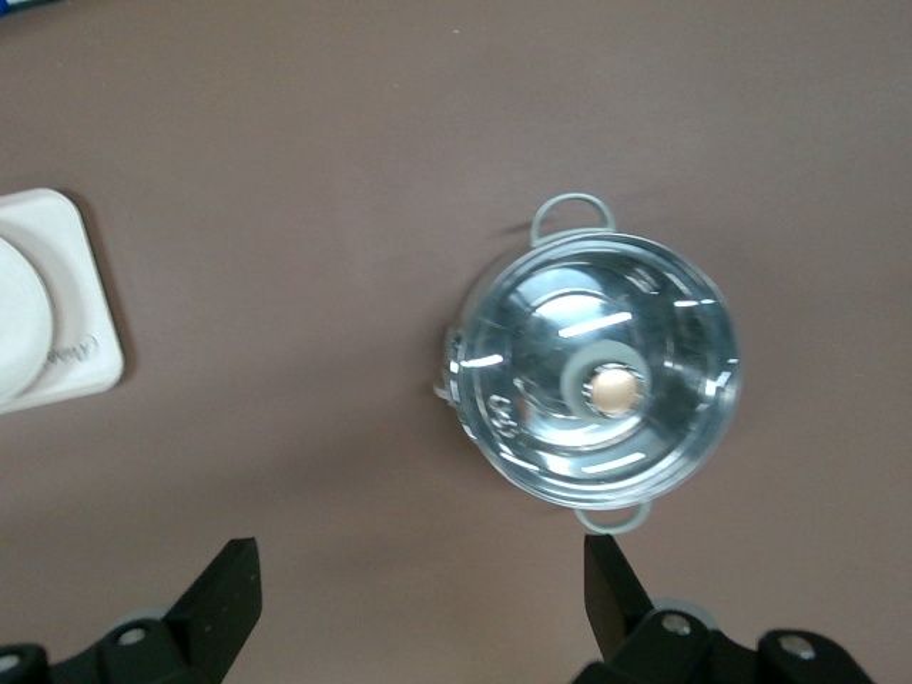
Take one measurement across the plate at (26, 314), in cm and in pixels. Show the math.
Physical size ≈ 14.2 cm
Opposite edges: (26, 260), (26, 388)
Apparent size = 388 - 260 = 128 px
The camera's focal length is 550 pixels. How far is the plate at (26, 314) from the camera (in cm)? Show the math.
Depth = focal length × physical size / apparent size = 550 × 14.2 / 128 = 61.0 cm
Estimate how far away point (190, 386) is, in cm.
61.4
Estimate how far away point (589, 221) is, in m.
0.580
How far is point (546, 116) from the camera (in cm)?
56.5
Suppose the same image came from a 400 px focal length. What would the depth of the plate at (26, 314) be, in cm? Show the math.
Depth = focal length × physical size / apparent size = 400 × 14.2 / 128 = 44.4 cm
